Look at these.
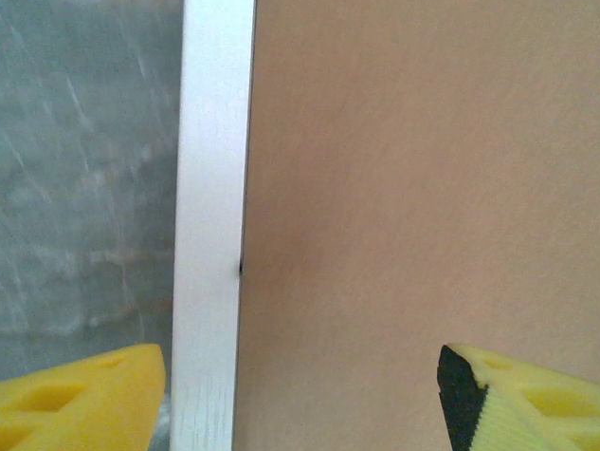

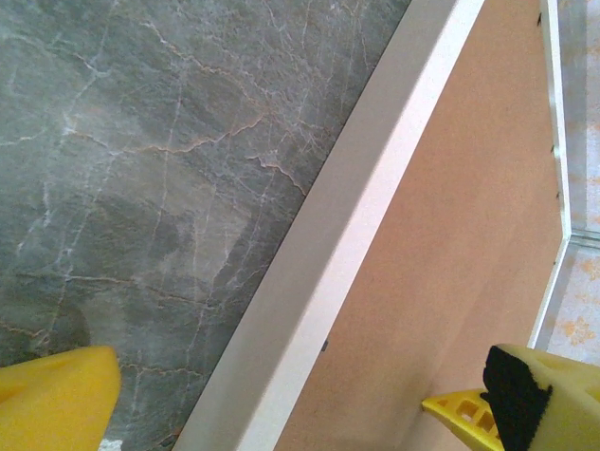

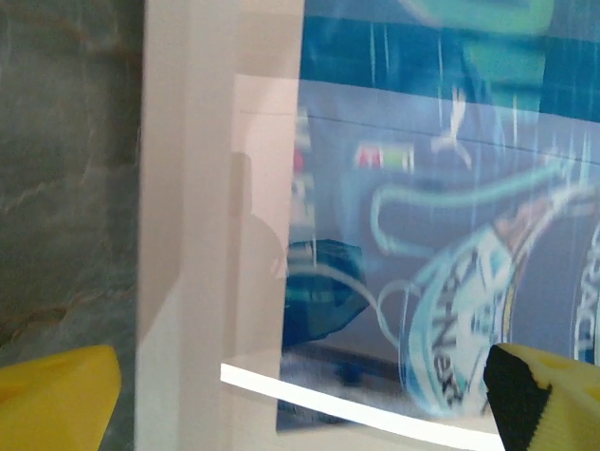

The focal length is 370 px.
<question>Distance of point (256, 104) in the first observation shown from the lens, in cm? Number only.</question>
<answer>12.0</answer>
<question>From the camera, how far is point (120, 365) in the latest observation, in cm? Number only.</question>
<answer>11.9</answer>
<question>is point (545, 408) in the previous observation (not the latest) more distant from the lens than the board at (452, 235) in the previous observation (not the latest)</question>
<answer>no</answer>
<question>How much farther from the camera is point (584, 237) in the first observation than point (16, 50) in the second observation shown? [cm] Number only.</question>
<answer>9.0</answer>
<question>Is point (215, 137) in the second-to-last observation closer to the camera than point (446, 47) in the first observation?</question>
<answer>yes</answer>
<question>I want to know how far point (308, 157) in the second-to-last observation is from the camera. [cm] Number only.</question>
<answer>14.7</answer>
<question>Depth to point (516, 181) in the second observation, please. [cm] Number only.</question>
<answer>29.0</answer>
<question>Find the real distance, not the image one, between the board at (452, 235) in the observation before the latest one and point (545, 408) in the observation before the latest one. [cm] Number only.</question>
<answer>16.3</answer>
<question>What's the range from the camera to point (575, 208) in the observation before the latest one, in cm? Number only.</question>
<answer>64.5</answer>
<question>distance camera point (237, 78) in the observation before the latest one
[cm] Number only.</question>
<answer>11.7</answer>
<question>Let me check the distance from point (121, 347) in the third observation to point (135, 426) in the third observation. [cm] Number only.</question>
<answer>2.8</answer>
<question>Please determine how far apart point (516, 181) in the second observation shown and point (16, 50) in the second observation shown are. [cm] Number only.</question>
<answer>31.2</answer>
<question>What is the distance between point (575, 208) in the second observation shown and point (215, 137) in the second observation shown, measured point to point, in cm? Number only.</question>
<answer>73.1</answer>
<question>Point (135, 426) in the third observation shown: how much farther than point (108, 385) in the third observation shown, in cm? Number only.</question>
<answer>3.1</answer>
